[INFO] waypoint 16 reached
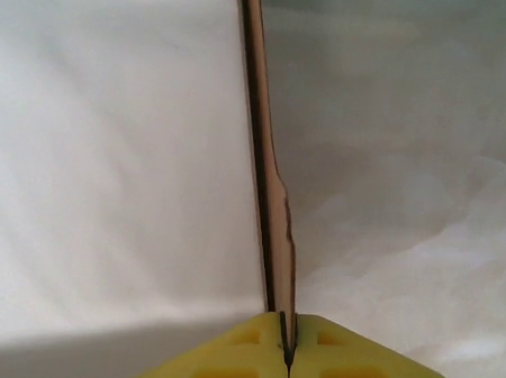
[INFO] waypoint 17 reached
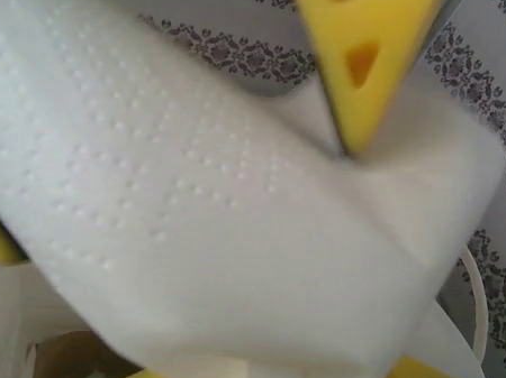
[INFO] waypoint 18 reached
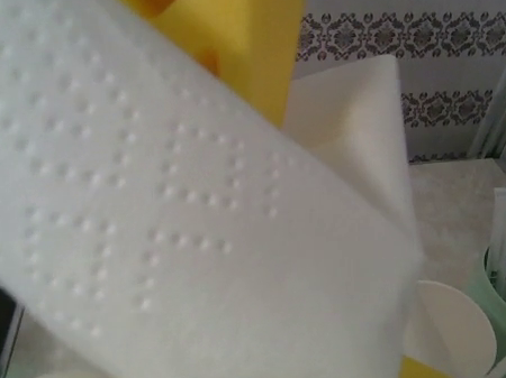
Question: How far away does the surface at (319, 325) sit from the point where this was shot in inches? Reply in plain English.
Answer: In camera coordinates, the surface at (319, 325) has a depth of 2.0 inches.

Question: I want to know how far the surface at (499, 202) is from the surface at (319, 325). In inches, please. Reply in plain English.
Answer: A string stretched from the surface at (499, 202) to the surface at (319, 325) would measure 15.4 inches.

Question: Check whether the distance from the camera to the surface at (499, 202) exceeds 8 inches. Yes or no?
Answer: Yes

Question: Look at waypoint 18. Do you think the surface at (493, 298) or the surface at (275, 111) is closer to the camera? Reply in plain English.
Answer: Measured from the camera, the closer of the surface at (493, 298) and the surface at (275, 111) is the surface at (275, 111).

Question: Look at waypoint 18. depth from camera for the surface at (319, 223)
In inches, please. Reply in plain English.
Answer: The distance from the camera to the surface at (319, 223) is 2.0 inches.

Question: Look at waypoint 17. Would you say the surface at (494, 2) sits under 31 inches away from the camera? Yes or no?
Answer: Yes

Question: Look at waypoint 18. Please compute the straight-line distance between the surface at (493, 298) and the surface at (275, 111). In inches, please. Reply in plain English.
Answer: The surface at (275, 111) lies at a distance from the surface at (493, 298) of about 14.7 inches.

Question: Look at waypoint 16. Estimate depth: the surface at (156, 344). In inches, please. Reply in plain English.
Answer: Along the camera's viewing axis, the surface at (156, 344) is 5.5 inches out.

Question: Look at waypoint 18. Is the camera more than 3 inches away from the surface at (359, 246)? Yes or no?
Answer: No

